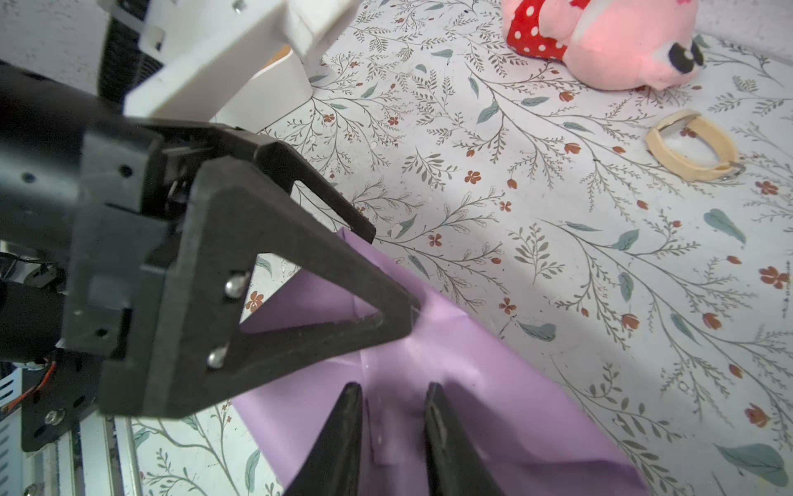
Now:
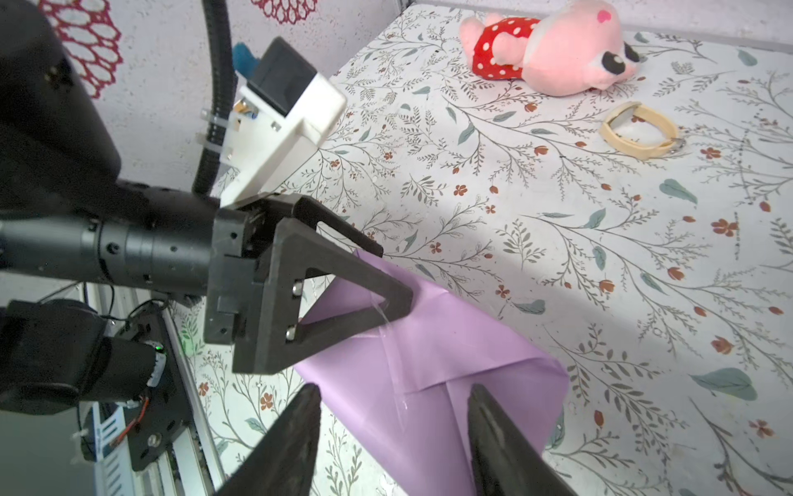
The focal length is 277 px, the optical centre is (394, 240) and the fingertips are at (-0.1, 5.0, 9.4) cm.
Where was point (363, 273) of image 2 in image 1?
[352, 270]
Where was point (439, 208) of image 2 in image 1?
[445, 194]
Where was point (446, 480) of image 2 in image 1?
out of view
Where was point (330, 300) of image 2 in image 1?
[295, 297]
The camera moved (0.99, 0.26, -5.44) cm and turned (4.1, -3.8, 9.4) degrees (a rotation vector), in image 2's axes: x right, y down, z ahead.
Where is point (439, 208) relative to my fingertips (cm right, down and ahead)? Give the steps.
Match in image 1: (445, 194)
Lens distortion: small
With the camera's turn undone = (445, 194) rotated by (-4.1, 3.8, -9.4) degrees = (457, 204)
Shift in x = 457 - 439 = 18 px
Pixels from centre = 457 - 394 = 63 px
Depth = (focal length × move right - pixels from centre × move ahead) / shift = (277 × 0.99 - 63 × (-5.44)) / 18 = (274.23 - (-342.72)) / 18 = 616.95 / 18 = 34.3 cm
Right of the camera ≈ 5.5 cm
Down from the camera ≈ -3.7 cm
From the fingertips = (right, down, depth) - fingertips = (5.5, -3.7, 34.3) - (-0.1, 5.0, 9.4) = (5.6, -8.7, 24.9) cm
Between the fingers? no
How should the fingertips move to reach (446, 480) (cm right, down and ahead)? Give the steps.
Match in image 1: out of view, so can't triangulate
Estimated depth ≈ 11.3 cm
Right of the camera ≈ 2.1 cm
Down from the camera ≈ 9.2 cm
From the fingertips = (right, down, depth) - fingertips = (2.1, 9.2, 11.3) - (-0.1, 5.0, 9.4) = (2.2, 4.2, 1.9) cm
Between the fingers? no
